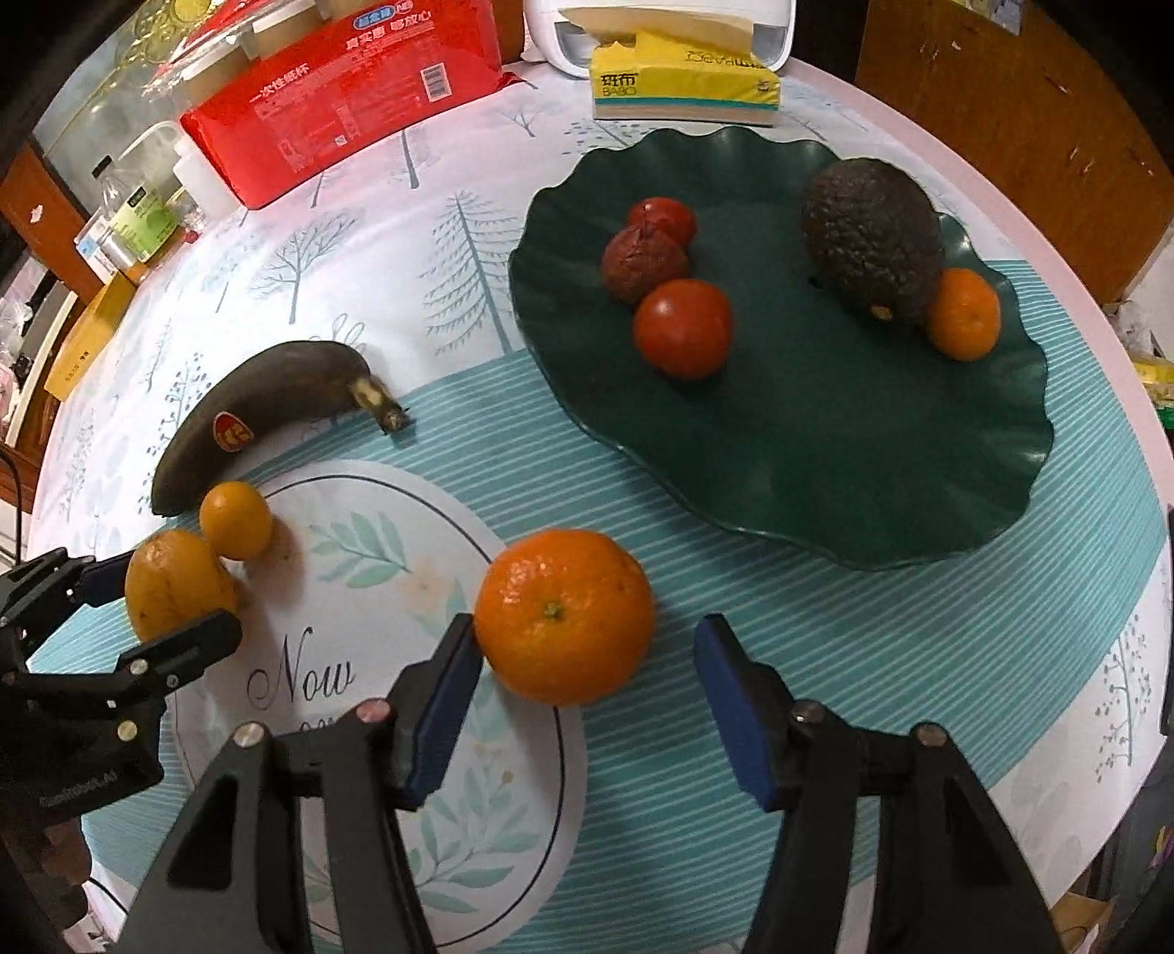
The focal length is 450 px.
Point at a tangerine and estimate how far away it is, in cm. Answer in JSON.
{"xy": [564, 614], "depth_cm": 9.6}
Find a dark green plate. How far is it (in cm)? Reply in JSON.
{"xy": [837, 439], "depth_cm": 13.4}
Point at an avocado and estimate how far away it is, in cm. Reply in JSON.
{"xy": [870, 223], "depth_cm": 11.2}
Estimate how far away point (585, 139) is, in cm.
22.4
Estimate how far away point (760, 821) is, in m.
0.103
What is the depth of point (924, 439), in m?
0.129
